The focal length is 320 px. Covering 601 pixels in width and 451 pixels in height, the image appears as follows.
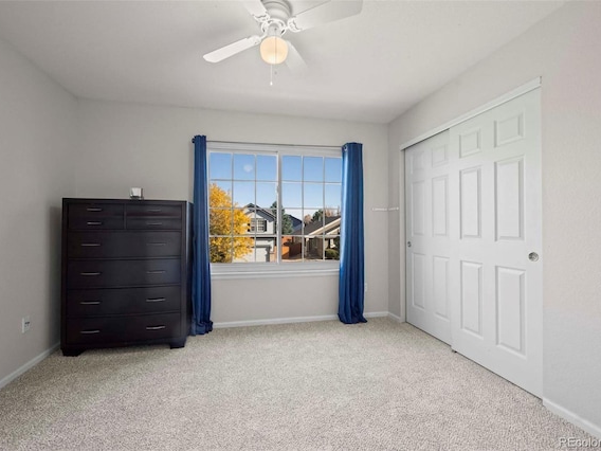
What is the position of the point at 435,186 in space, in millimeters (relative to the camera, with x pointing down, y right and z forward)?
(-402, 1397, 3341)

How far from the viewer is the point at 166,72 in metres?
2.71

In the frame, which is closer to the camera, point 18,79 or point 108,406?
point 108,406

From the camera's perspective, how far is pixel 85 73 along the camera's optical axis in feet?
8.89

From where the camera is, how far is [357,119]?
3.94 m

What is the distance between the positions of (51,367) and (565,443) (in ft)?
11.6

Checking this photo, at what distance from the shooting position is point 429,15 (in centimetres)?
203

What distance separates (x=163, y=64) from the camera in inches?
101

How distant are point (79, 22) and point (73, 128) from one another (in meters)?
1.45

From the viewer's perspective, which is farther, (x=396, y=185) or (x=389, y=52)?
(x=396, y=185)

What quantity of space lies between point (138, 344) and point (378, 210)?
3.07m

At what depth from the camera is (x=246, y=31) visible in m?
2.16

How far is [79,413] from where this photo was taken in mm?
1895

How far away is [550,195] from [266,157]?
2745 mm

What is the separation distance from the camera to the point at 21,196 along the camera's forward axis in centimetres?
241

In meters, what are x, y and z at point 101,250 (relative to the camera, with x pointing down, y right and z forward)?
(0.23, -1.81, 2.80)

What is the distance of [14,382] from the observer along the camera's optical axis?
2251 mm

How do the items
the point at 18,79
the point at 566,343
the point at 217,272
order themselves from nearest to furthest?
1. the point at 566,343
2. the point at 18,79
3. the point at 217,272

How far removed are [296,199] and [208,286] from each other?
1.46 m

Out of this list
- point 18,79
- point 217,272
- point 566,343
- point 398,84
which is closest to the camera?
point 566,343

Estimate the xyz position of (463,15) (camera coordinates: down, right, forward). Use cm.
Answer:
(-134, 104, 205)

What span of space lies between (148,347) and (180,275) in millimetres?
745

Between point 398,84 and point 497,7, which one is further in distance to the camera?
point 398,84
